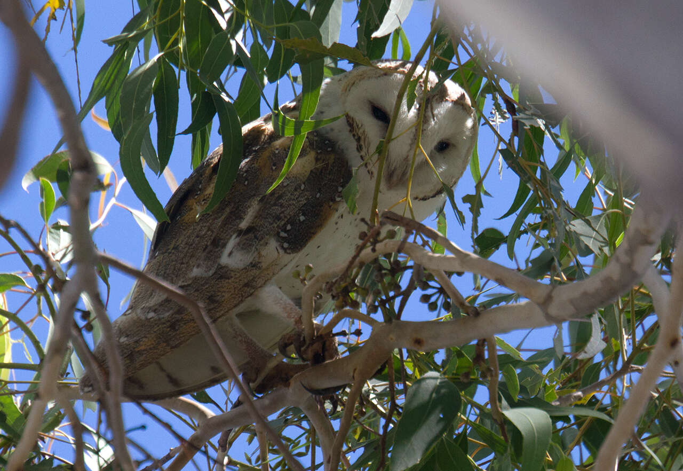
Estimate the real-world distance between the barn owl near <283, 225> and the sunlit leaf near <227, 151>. 7.3 cm.
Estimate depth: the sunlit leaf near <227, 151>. 66.7 cm.
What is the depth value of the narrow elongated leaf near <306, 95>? 65.1 cm.
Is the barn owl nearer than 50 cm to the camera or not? No.
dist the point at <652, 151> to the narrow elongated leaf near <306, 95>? 33.5 cm.
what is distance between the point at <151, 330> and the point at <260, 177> 13.4 cm.
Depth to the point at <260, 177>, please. 73.9 cm.
